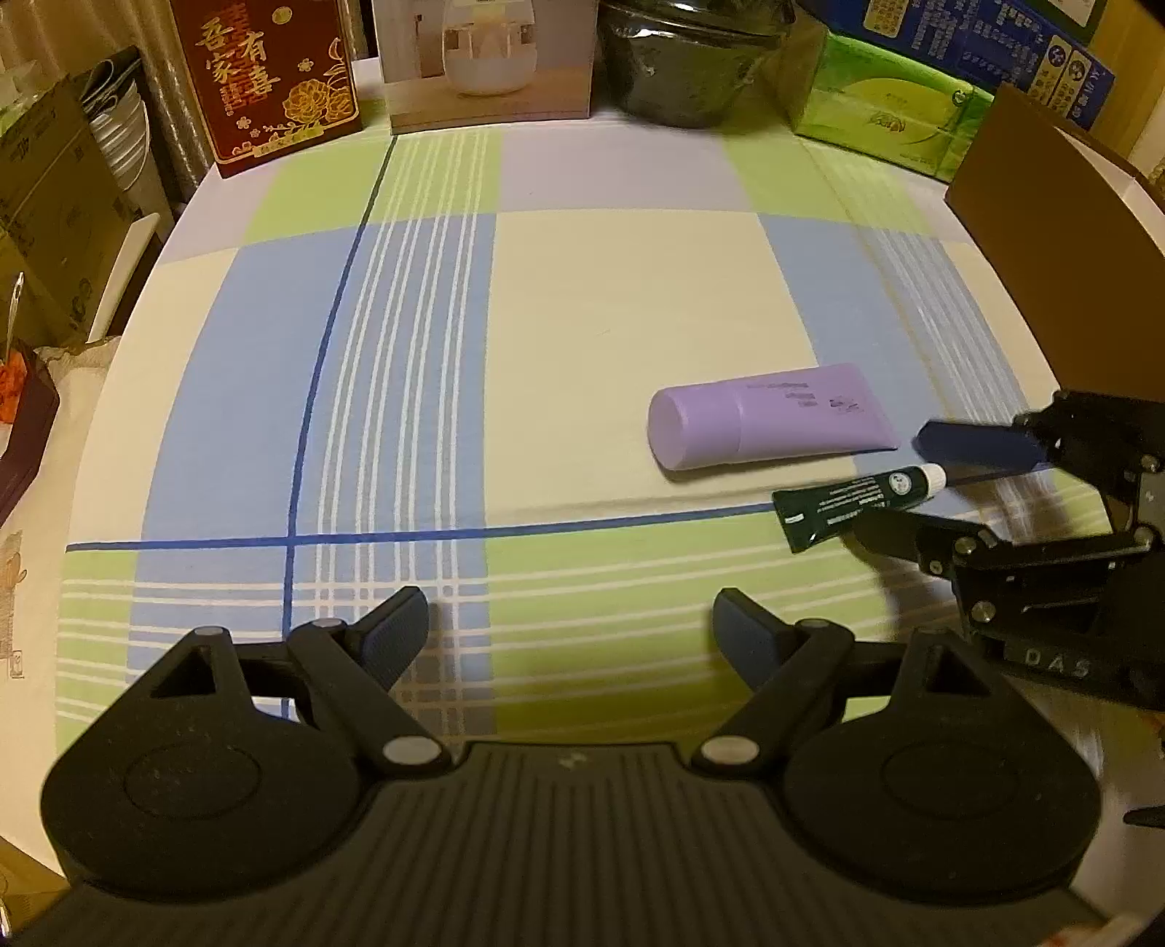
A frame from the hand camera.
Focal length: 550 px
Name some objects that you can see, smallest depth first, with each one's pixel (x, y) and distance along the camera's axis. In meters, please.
small dark green tube: [808, 516], 0.188 m
purple squeeze tube: [833, 409], 0.192 m
red gift box: [269, 79], 0.228 m
black plastic bowl: [668, 72], 0.266 m
green tissue pack: [832, 88], 0.280 m

